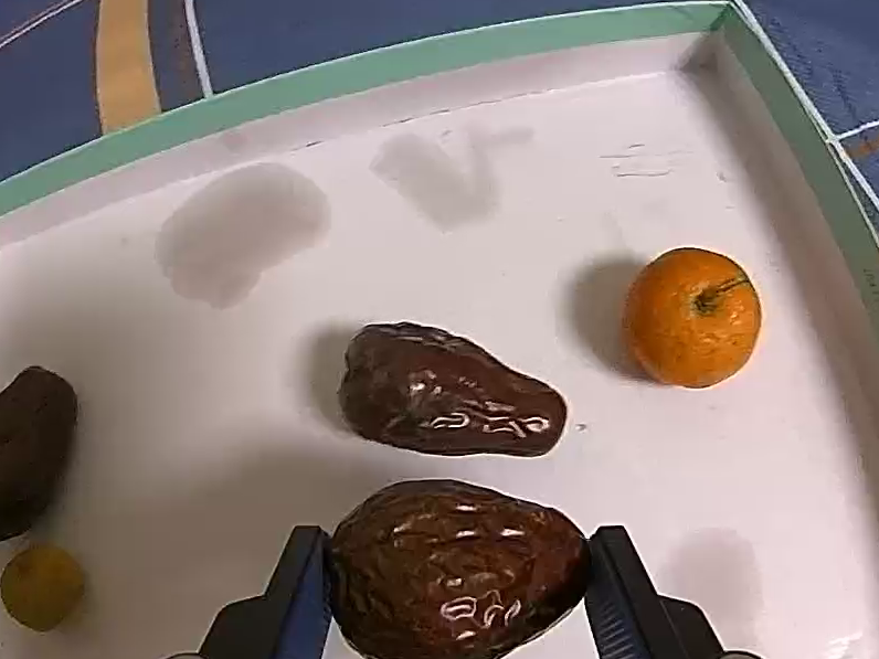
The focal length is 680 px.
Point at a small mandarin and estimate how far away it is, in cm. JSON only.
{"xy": [689, 315], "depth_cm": 15.4}
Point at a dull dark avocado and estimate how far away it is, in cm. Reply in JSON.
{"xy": [7, 449], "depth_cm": 16.3}
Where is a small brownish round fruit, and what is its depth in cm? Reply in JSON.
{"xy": [40, 584], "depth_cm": 15.7}
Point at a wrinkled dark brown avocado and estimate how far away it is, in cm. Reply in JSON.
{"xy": [456, 575], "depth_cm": 10.3}
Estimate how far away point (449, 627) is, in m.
0.102
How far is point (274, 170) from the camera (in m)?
0.215
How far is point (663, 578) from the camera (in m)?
0.161
